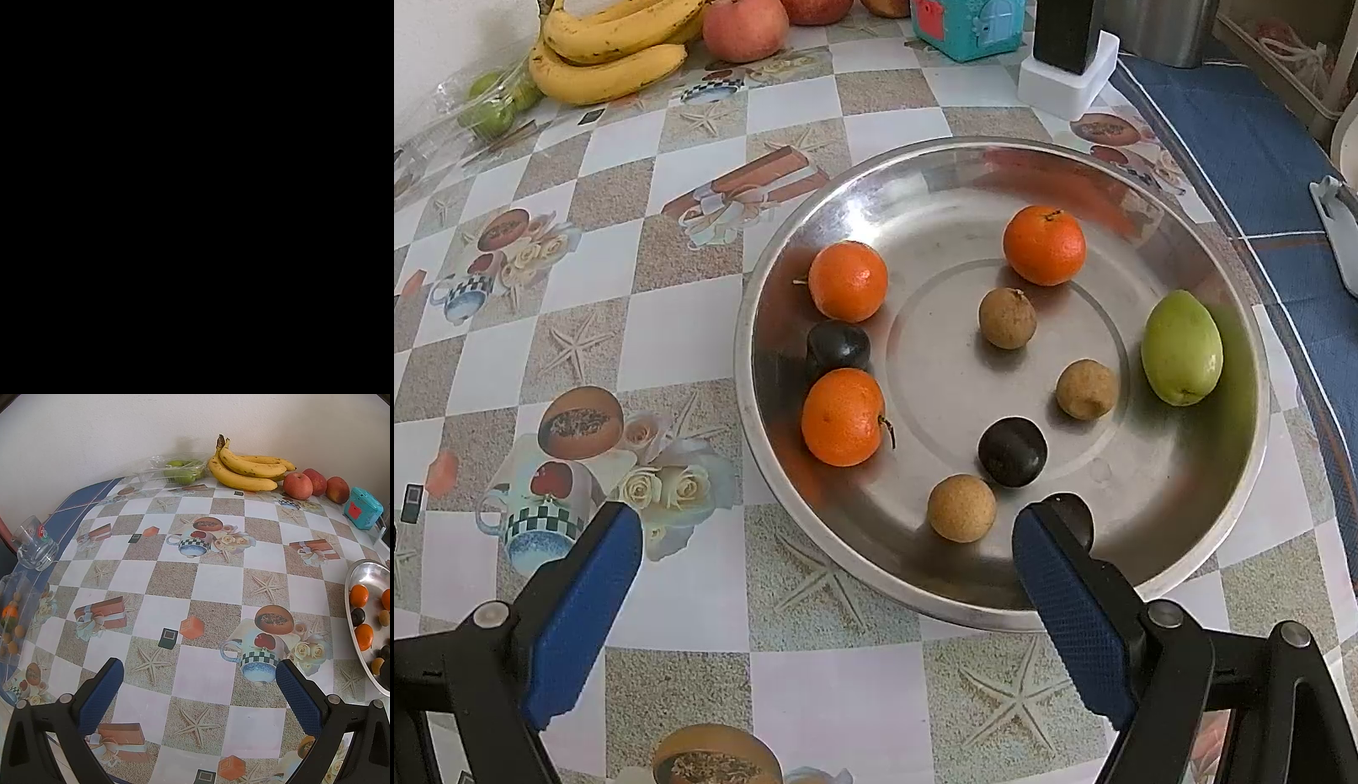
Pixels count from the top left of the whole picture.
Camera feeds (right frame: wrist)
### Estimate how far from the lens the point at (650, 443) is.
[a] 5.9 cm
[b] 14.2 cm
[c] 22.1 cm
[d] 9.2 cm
[c] 22.1 cm

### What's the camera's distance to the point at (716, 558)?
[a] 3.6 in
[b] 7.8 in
[b] 7.8 in

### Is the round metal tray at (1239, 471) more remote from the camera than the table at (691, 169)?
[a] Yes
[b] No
[b] No

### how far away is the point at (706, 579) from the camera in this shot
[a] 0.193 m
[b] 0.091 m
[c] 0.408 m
[a] 0.193 m

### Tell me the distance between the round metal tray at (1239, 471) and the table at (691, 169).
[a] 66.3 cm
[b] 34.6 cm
[b] 34.6 cm

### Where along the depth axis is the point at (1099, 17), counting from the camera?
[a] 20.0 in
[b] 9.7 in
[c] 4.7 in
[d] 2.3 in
[b] 9.7 in

